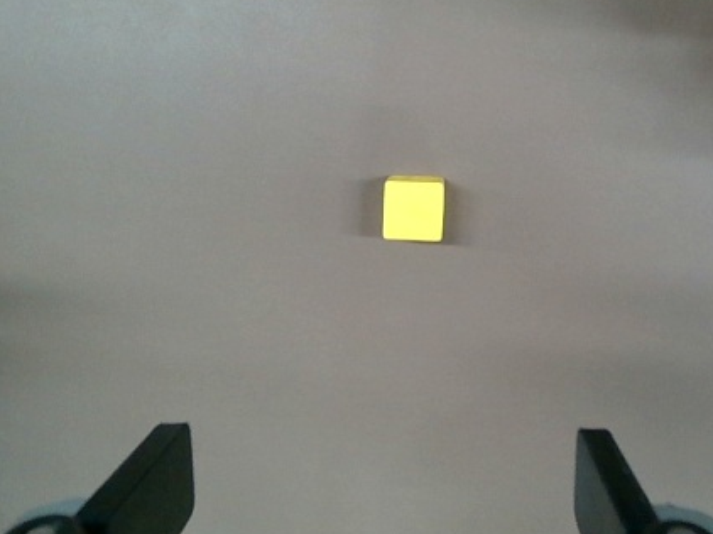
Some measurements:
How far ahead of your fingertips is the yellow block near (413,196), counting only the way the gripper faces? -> 383 mm.
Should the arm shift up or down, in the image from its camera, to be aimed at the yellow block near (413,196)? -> Up.
